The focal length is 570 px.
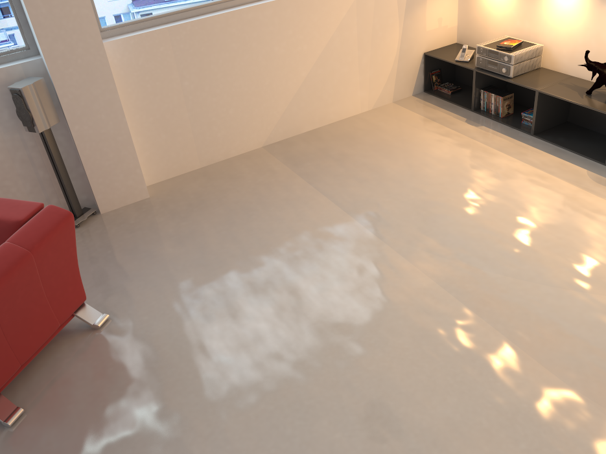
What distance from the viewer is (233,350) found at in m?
3.10

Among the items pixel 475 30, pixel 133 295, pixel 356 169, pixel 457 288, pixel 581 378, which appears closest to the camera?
pixel 581 378

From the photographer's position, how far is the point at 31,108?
12.6ft

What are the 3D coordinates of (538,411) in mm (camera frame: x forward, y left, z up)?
(2583, -1051, -825)

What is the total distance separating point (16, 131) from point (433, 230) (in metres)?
3.02

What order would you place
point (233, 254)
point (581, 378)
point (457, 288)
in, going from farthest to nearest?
point (233, 254) > point (457, 288) > point (581, 378)

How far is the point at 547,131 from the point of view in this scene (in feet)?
15.7

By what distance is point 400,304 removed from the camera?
3257mm

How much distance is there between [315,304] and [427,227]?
102 cm

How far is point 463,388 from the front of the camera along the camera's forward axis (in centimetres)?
273

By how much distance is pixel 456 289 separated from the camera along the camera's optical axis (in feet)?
10.9

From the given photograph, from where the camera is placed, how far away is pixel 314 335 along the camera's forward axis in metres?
3.13

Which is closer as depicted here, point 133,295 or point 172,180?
point 133,295

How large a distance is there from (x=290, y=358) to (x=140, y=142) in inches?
95.9

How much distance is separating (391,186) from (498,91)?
5.13 ft

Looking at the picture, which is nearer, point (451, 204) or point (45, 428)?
point (45, 428)

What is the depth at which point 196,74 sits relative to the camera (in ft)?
15.0

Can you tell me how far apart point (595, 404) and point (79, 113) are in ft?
11.9

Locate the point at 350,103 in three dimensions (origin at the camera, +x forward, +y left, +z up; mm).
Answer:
(5441, -453, 1163)

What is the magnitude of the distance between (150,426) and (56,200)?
2406 millimetres

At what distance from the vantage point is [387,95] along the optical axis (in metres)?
5.61

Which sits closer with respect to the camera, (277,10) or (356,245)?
(356,245)

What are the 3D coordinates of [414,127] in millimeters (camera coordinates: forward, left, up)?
(5143, -994, 884)
